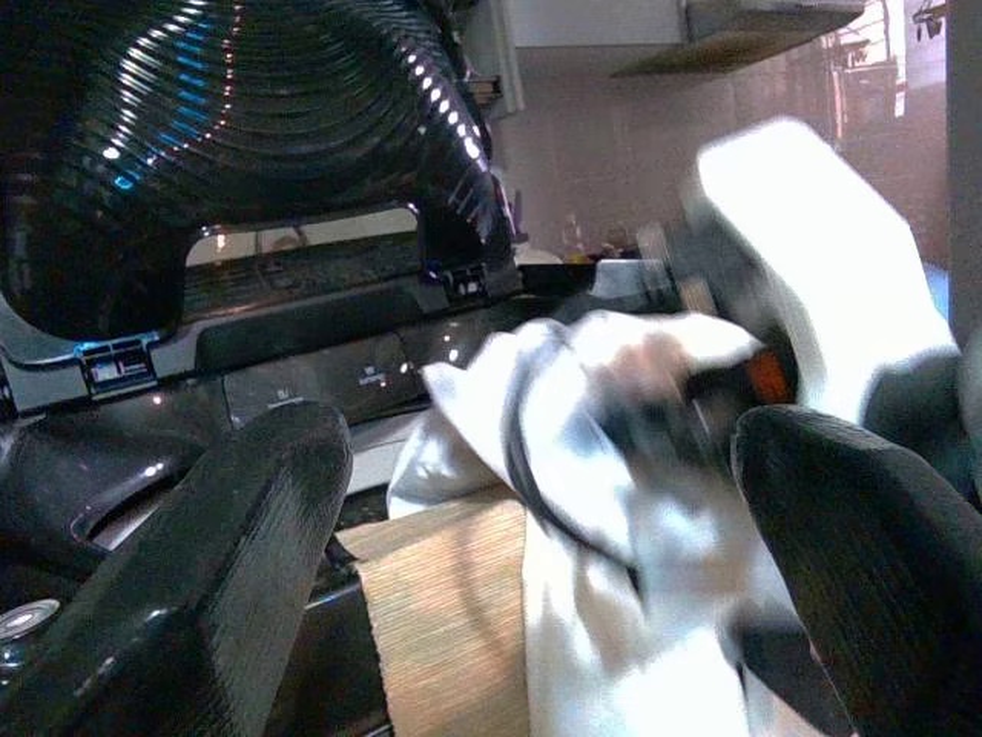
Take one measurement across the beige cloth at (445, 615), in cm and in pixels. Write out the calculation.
Real span ≈ 5.6 cm
Edges: (370, 617), (522, 613)
Span in the image = √((522 - 370)² + (617 - 613)²) = 152 px
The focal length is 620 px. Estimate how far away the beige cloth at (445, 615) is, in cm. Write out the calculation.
Depth = focal length · real span / span in the image = 620 · 5.6 / 152 = 22.8 cm
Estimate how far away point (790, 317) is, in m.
0.13
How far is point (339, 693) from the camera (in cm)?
20.3
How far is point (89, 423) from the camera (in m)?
0.48
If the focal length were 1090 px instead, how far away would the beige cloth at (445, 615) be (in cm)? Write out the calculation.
Depth = focal length · real span / span in the image = 1090 · 5.6 / 152 = 40.2 cm
